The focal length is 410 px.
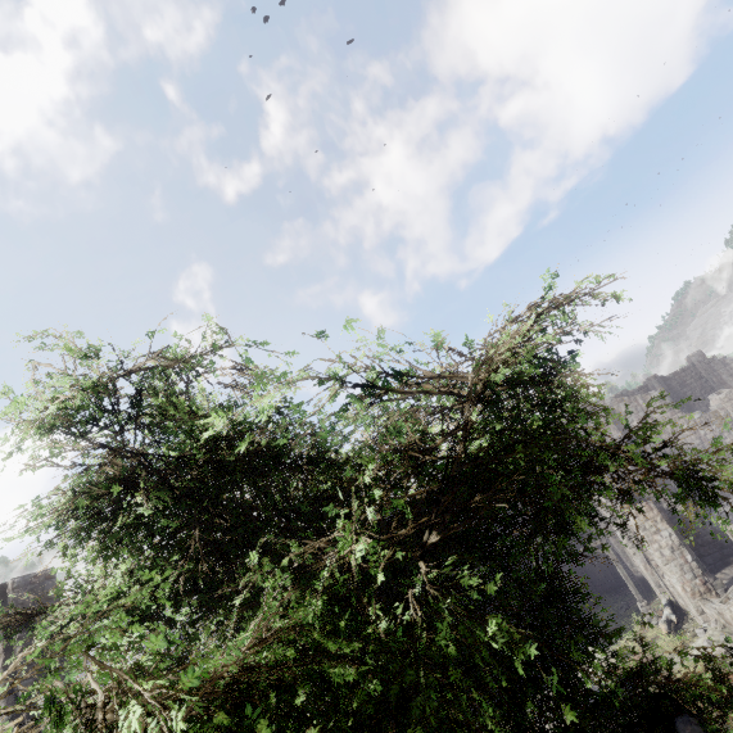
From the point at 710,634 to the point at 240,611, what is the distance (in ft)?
75.6

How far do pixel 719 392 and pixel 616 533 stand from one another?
18693mm

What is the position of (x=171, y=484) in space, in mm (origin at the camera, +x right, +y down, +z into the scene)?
(-2187, 1309, 4610)

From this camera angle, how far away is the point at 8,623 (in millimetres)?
5737

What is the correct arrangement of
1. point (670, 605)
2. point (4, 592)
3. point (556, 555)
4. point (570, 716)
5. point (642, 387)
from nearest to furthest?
point (570, 716) → point (556, 555) → point (4, 592) → point (670, 605) → point (642, 387)

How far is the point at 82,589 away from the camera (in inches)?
224

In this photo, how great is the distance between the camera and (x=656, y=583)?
2514 centimetres

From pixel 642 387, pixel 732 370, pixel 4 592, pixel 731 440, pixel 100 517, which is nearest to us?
pixel 100 517

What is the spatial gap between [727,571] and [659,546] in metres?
6.75

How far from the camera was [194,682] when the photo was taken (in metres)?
1.93

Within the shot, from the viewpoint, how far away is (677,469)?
4.28 metres

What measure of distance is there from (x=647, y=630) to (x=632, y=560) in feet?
22.4

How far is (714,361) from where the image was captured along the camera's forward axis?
136ft

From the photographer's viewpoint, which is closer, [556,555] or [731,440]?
[556,555]

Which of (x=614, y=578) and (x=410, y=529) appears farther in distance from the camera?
(x=614, y=578)

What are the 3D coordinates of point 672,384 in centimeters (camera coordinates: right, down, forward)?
(3265, 180, 4456)

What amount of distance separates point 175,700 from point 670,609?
28.8 m

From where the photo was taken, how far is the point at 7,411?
11.4 ft

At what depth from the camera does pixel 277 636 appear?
2.80 metres

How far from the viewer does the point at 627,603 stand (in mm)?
27603

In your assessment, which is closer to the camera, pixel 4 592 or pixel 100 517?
pixel 100 517

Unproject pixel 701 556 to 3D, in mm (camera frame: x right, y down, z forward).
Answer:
(19822, 11186, 25058)

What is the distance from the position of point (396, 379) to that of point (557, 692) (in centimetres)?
579
